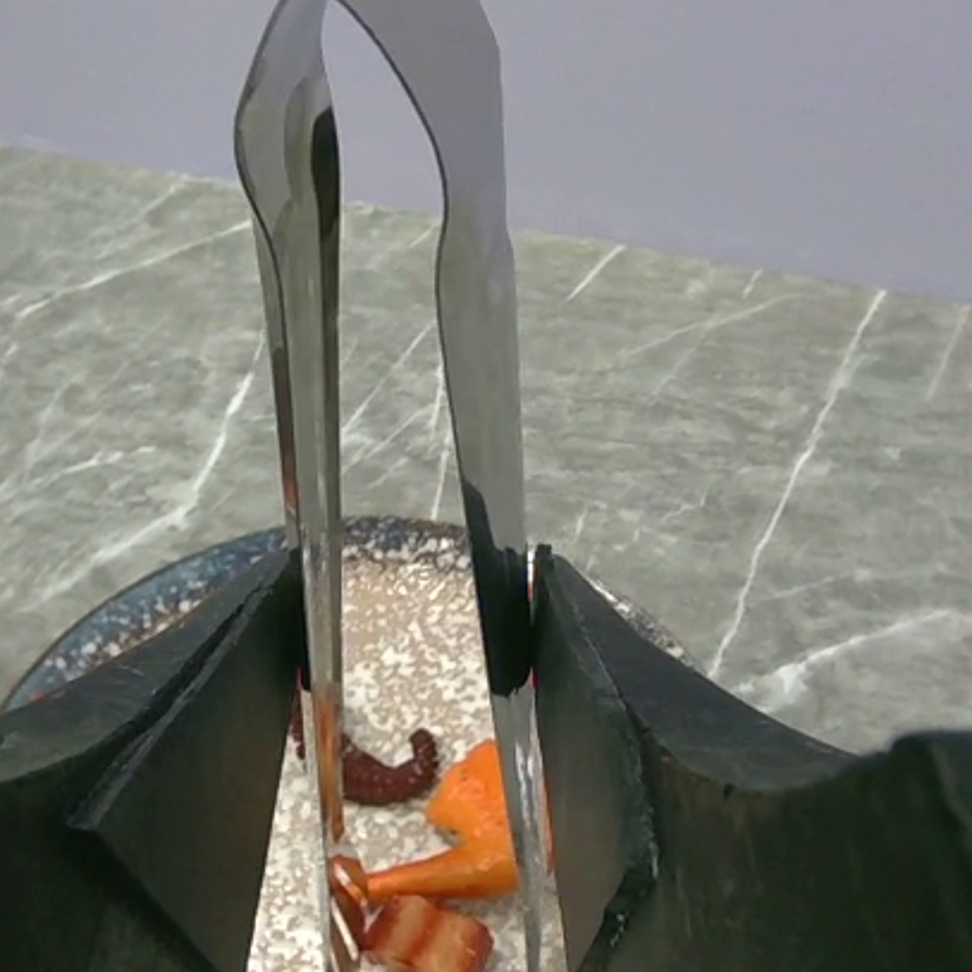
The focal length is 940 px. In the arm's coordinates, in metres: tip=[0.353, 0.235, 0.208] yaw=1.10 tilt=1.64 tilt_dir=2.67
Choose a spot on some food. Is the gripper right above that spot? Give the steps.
Food: pixel (431, 944)
Where the gripper would land: (442, 934)
Gap right in the image: about -0.003 m
Gap up in the image: about -0.003 m
Image right, in the arm's axes = (cos(yaw), sin(yaw)) = (cos(1.10), sin(1.10)) = (0.454, 0.891)
Image up, in the arm's axes = (-sin(yaw), cos(yaw)) = (-0.891, 0.454)
Move = gap right * image right + gap up * image up = -0.003 * (0.454, 0.891) + (-0.003) * (-0.891, 0.454) = (0.001, -0.004) m
Goal = tip + move = (0.353, 0.235) + (0.001, -0.004) = (0.354, 0.231) m
Distance to move = sqrt(0.001^2 + (-0.004)^2) = 0.004 m
Lined up (within 0.02 m)? 0.004 < 0.02, so yes
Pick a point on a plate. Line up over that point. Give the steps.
Plate: pixel (414, 657)
Where the gripper would land: (442, 934)
Gap right in the image: about -0.012 m
Gap up in the image: about 0.104 m
Image right, in the arm's axes = (cos(yaw), sin(yaw)) = (cos(1.10), sin(1.10)) = (0.454, 0.891)
Image up, in the arm's axes = (-sin(yaw), cos(yaw)) = (-0.891, 0.454)
Move = gap right * image right + gap up * image up = -0.012 * (0.454, 0.891) + 0.104 * (-0.891, 0.454) = (-0.098, 0.037) m
Goal = tip + move = (0.353, 0.235) + (-0.098, 0.037) = (0.255, 0.272) m
Distance to move = sqrt((-0.098)^2 + 0.037^2) = 0.105 m
Already lined up (within 0.02 m)? 0.105 >= 0.02, so no
